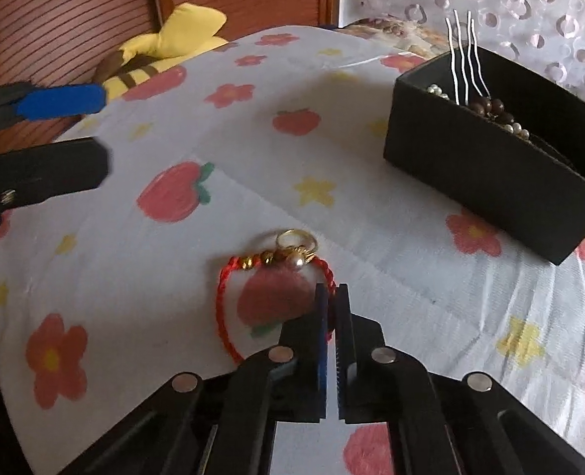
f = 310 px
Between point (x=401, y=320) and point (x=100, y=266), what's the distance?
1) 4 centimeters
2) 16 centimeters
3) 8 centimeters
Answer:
2
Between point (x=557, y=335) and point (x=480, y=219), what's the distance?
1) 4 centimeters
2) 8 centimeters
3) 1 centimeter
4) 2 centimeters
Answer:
2
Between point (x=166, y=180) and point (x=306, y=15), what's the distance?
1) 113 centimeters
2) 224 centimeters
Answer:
1
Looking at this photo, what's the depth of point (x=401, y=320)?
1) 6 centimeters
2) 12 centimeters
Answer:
2
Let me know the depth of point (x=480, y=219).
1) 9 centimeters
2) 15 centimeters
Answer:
2
